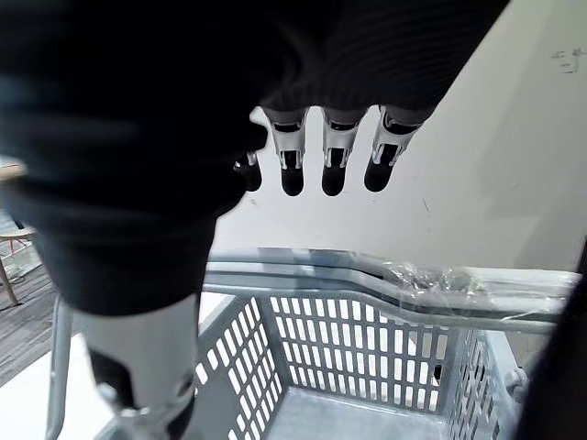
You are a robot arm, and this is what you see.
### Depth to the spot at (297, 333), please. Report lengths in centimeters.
36 centimeters

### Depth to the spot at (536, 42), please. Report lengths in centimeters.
40 centimeters

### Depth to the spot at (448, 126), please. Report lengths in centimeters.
47 centimeters

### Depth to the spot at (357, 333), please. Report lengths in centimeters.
34 centimeters

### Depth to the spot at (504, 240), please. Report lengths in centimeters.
53 centimeters

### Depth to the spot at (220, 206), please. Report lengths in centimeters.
6 centimeters

